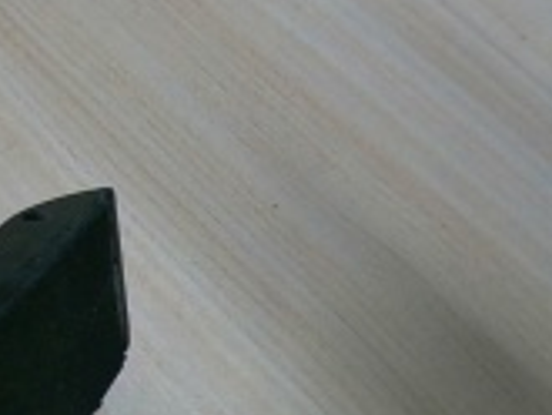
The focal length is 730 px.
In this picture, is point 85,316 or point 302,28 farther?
point 302,28

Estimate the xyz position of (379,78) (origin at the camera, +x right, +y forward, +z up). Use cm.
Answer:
(2.4, 16.1, 2.9)

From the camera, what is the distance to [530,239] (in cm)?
14.7

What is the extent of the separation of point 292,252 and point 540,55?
7.0 cm

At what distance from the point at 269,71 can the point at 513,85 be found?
0.181 feet

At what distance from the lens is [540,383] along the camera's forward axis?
0.462 feet

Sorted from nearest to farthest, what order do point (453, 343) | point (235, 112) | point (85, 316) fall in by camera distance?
1. point (85, 316)
2. point (453, 343)
3. point (235, 112)

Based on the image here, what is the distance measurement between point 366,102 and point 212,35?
40 millimetres

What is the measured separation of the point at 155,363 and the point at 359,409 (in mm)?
44

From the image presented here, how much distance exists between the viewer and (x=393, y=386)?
5.80 inches

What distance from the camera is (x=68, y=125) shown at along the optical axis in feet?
0.576

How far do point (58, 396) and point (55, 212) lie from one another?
0.071 ft

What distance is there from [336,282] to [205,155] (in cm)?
4.1

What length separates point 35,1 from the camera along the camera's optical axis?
0.185 meters

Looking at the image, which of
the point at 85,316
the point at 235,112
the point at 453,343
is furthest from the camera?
the point at 235,112

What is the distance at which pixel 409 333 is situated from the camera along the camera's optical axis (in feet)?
0.488

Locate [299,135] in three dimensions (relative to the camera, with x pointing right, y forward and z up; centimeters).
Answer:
(0.6, 16.2, 1.6)

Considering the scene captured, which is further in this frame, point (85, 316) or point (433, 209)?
point (433, 209)

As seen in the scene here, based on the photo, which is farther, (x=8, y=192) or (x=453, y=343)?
(x=8, y=192)

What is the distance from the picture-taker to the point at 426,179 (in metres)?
0.154

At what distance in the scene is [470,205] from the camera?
15.1 cm

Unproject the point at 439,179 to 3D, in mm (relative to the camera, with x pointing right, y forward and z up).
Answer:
(36, 153, 6)

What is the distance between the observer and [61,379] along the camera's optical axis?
8.3 cm
